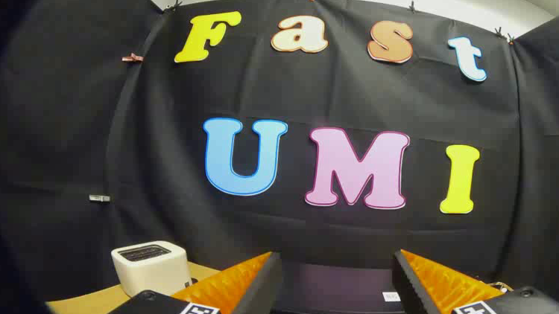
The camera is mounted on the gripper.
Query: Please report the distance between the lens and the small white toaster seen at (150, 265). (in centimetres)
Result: 48.3 cm
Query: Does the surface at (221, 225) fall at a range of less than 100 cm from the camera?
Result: Yes
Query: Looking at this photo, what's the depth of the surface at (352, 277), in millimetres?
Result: 441 mm
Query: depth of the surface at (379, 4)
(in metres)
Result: 0.961 m
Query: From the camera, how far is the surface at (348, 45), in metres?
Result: 0.926 m
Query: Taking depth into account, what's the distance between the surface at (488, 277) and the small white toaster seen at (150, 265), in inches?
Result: 50.3 in
